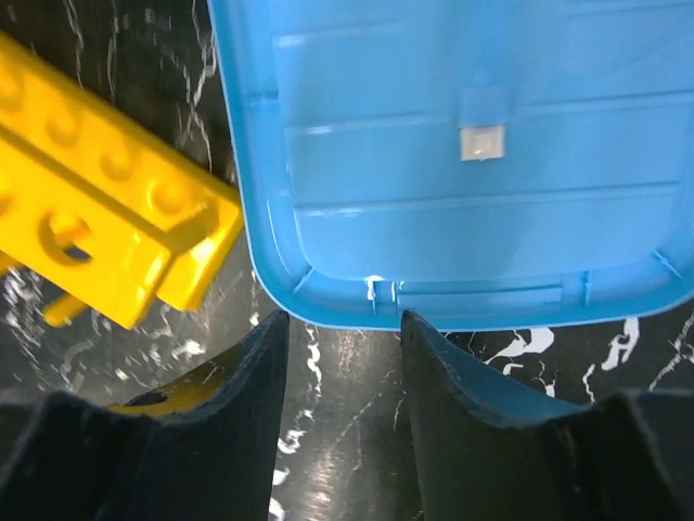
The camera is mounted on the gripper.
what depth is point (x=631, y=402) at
About 1.3 inches.
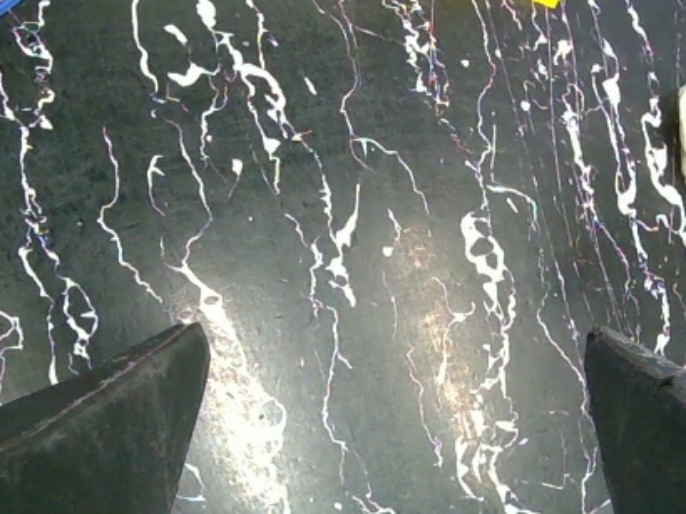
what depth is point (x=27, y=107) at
About 11.3 inches.
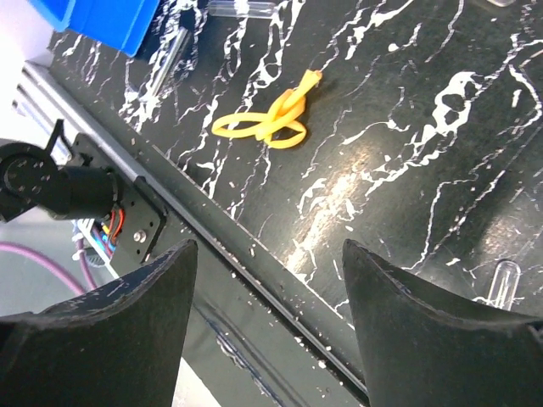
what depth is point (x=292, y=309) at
About 12.0 inches.
